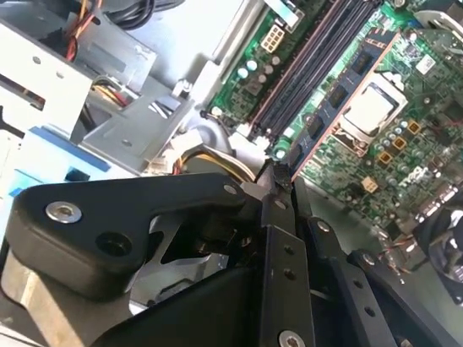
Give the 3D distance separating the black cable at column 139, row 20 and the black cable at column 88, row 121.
about 10.3 centimeters
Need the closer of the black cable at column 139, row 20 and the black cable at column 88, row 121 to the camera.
the black cable at column 88, row 121
